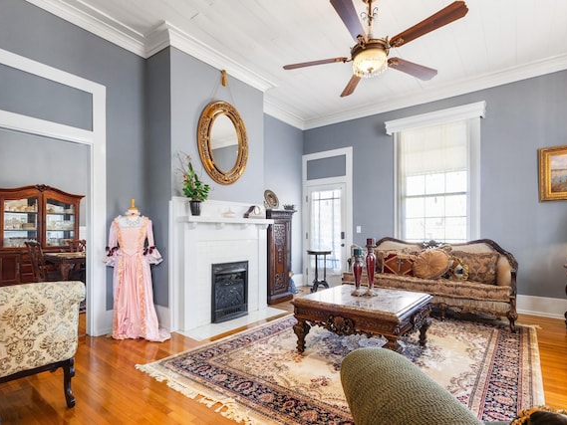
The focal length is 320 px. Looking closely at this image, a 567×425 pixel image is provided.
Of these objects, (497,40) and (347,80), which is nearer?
(497,40)

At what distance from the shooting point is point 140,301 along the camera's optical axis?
3.38 metres

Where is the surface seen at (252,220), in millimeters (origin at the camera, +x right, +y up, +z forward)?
(-408, -106, 4247)

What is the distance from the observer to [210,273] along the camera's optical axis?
383cm

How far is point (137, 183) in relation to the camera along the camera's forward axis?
3.79m

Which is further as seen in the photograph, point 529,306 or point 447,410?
point 529,306

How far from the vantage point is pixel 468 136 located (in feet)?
14.8

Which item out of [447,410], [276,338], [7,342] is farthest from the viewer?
[276,338]

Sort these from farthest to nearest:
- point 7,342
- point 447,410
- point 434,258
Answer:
point 434,258 → point 7,342 → point 447,410

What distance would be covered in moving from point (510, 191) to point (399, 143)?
5.74 feet

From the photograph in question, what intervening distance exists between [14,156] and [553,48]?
26.6 ft

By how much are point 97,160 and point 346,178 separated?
3.89 metres

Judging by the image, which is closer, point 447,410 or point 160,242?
point 447,410

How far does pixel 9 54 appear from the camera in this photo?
2878mm

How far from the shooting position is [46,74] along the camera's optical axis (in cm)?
309

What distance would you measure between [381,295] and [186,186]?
233 cm

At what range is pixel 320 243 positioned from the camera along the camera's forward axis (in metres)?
6.10

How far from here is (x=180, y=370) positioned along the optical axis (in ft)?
8.29

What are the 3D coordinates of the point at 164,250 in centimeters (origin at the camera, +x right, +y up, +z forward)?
(-133, -43, 361)

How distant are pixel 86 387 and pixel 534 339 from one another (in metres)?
3.95

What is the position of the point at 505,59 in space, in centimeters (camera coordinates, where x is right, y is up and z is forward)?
(284, 196, 395)

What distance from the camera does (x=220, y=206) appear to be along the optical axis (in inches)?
160

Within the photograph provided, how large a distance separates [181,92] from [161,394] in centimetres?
305
